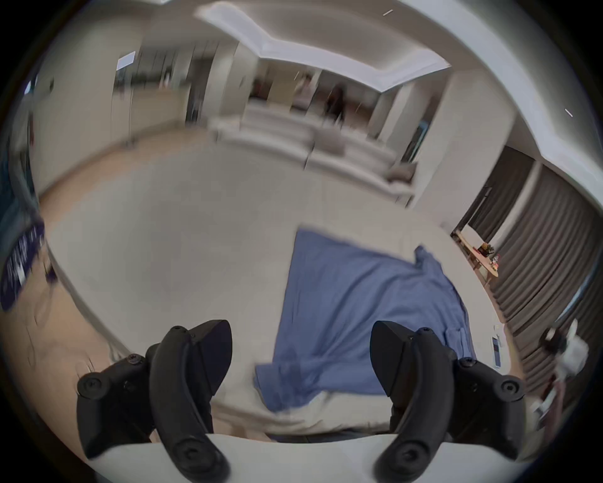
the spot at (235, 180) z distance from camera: 73 centimetres
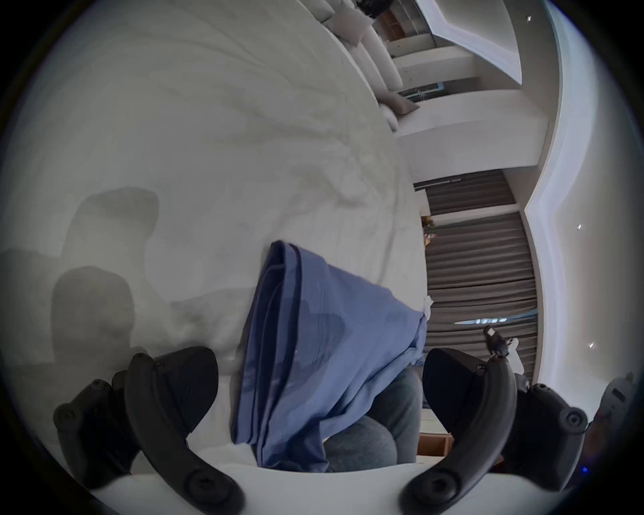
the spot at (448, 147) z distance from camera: 155 centimetres
